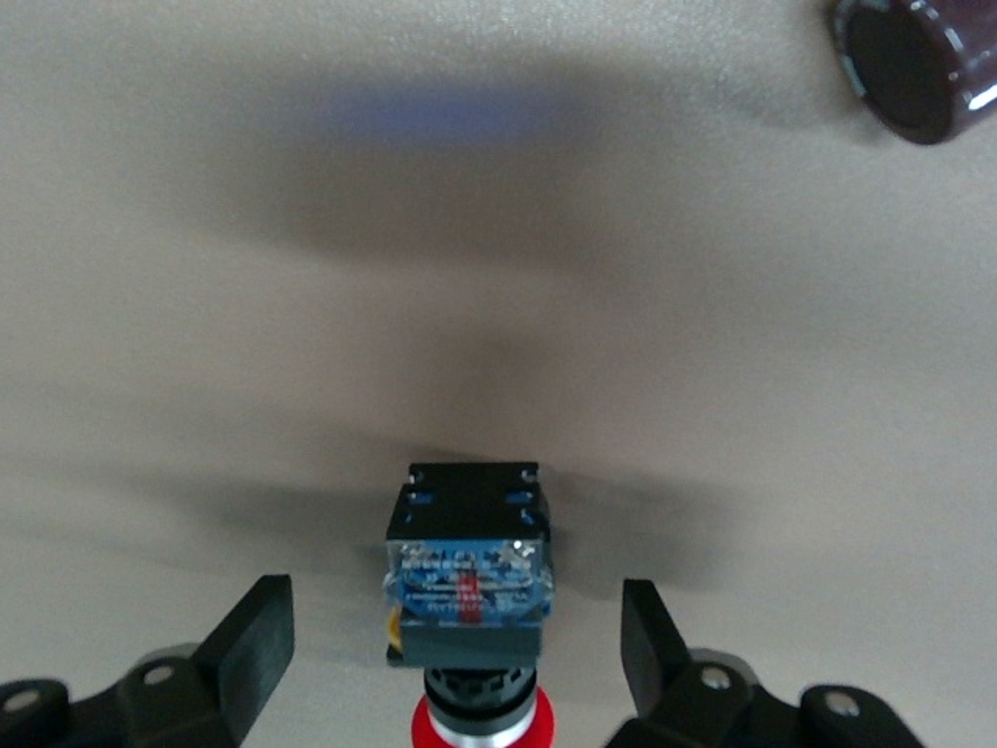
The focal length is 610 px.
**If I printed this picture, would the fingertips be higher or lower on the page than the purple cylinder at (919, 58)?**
lower

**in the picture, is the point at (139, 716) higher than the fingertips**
no

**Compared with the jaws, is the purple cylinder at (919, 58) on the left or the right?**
right

